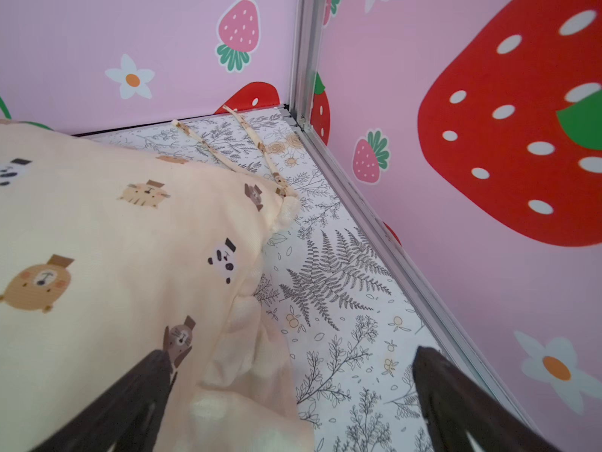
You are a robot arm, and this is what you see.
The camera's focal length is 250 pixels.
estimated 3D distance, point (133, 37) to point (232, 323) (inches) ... 15.4
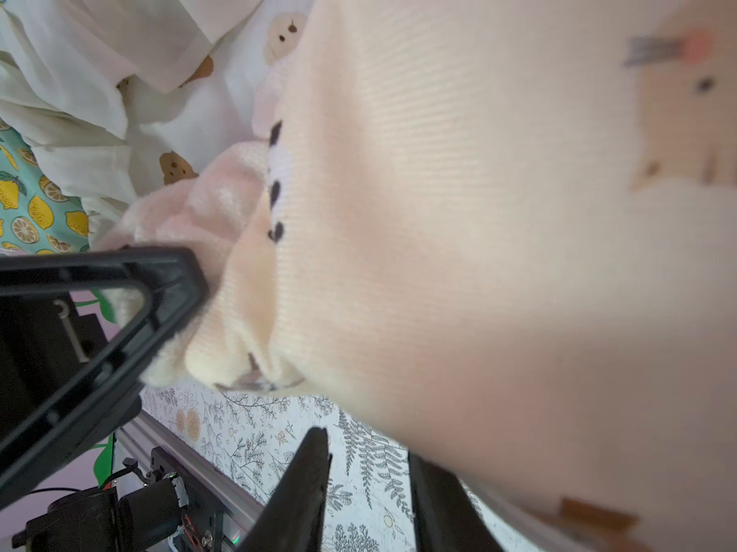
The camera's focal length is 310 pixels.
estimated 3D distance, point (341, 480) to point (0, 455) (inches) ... 8.9
